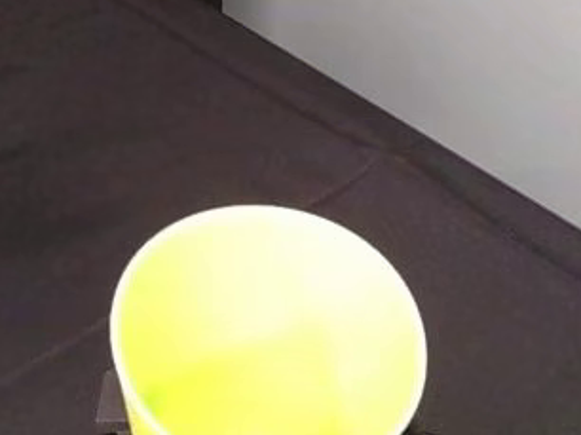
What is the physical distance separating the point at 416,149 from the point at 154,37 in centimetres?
21.8

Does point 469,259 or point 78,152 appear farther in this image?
point 78,152

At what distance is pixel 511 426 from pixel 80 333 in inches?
7.58

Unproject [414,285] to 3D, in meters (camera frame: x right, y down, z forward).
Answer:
(0.061, 0.034, 0.389)

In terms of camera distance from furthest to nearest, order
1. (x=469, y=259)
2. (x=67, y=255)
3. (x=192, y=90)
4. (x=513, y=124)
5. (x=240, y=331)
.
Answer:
(x=513, y=124) > (x=192, y=90) > (x=469, y=259) > (x=67, y=255) > (x=240, y=331)

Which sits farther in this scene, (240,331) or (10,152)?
(10,152)

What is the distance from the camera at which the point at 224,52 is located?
545mm

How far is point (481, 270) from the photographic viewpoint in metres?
0.403

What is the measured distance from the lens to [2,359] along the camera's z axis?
0.326m

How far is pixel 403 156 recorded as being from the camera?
1.540 ft

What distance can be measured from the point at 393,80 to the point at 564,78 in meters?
0.206

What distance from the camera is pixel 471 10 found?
740mm

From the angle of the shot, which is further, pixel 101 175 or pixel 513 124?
pixel 513 124

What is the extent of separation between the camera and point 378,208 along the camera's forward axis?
1.418 ft

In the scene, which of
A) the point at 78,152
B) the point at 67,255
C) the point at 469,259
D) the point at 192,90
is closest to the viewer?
the point at 67,255

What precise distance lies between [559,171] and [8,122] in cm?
52.1

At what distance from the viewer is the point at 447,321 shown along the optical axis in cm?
37.4

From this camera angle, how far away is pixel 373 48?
858 millimetres

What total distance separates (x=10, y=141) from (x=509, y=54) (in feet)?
1.600

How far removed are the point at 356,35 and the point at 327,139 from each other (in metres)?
0.426

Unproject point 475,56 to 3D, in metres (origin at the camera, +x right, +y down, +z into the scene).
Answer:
(0.182, -0.162, 0.758)

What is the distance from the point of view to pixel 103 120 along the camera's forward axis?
467mm

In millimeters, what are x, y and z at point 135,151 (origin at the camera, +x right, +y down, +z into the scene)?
(-94, -41, 447)
